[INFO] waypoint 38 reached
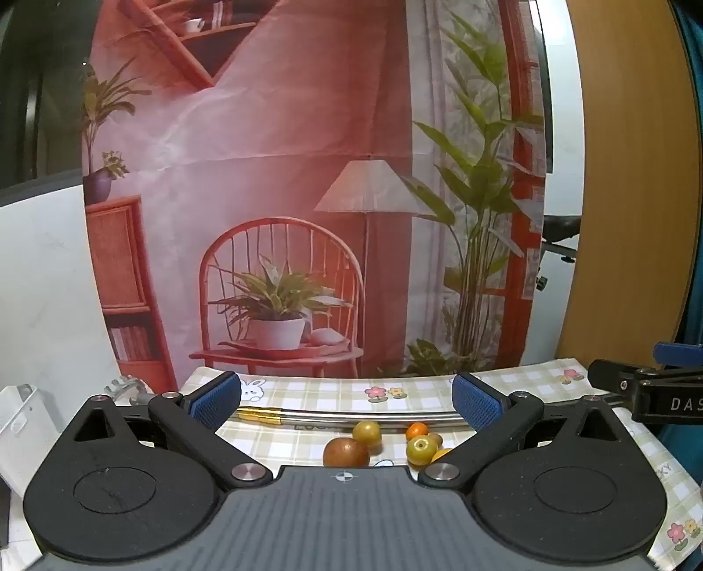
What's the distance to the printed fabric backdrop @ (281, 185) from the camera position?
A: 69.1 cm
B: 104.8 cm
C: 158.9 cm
A
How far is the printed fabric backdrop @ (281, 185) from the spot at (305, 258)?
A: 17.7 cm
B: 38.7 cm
A
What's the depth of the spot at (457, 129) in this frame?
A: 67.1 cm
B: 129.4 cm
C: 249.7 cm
A
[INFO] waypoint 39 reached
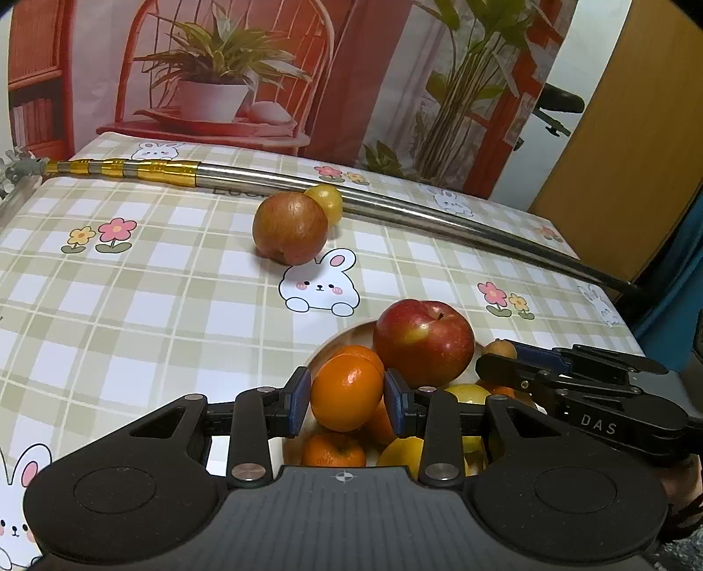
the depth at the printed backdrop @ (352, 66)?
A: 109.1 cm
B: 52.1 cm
B
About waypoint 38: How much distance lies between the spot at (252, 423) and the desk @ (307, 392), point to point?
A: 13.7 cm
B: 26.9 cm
A
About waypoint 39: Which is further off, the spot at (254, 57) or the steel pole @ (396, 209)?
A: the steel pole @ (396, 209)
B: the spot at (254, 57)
B
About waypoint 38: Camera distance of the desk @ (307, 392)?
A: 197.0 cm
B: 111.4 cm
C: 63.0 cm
C
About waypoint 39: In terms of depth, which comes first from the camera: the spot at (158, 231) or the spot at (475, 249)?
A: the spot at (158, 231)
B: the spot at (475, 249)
A
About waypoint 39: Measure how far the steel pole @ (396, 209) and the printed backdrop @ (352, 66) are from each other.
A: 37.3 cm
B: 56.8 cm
A
